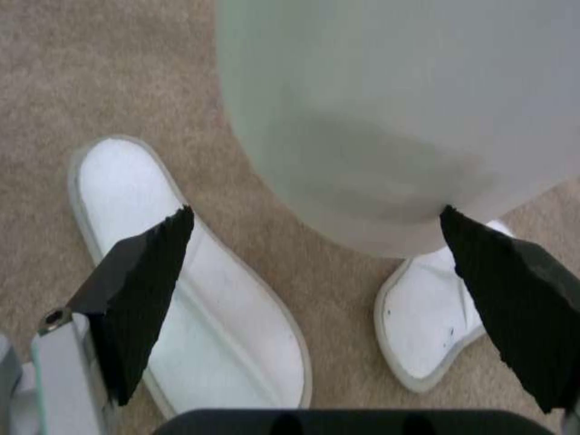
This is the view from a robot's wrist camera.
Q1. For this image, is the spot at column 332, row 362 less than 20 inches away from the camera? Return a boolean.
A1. true

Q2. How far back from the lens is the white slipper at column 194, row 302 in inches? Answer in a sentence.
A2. The camera is separated from the white slipper at column 194, row 302 by 9.8 inches.

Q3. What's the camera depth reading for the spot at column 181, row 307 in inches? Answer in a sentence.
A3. The depth of the spot at column 181, row 307 is 9.7 inches.

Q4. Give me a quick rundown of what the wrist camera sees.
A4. White slippers are lying on a carpeted floor. A large, smooth, pale object with a rounded edge fills the top right and partly covers the slipper on the right. The gripper's dark fingers reach in from the lower left and right.

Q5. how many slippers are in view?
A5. Two

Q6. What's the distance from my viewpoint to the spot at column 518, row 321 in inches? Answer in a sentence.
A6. The range from the camera to the spot at column 518, row 321 is 3.4 inches.

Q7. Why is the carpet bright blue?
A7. It isn't, it's brownish tan.

